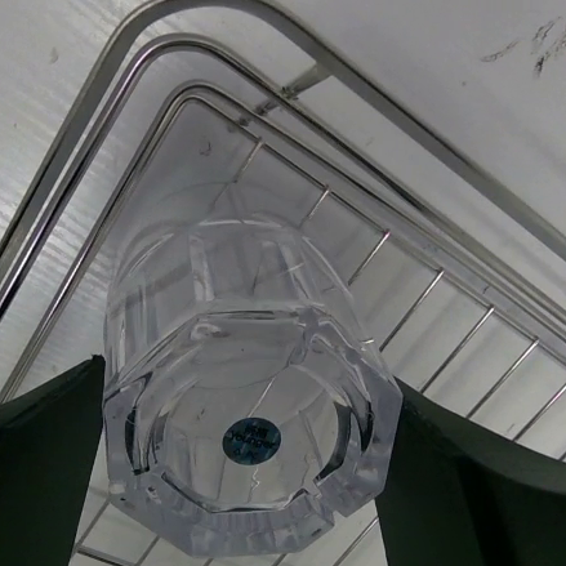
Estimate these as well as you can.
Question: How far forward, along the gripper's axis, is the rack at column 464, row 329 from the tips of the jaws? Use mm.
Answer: 68

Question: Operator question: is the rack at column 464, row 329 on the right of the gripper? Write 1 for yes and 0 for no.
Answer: 1

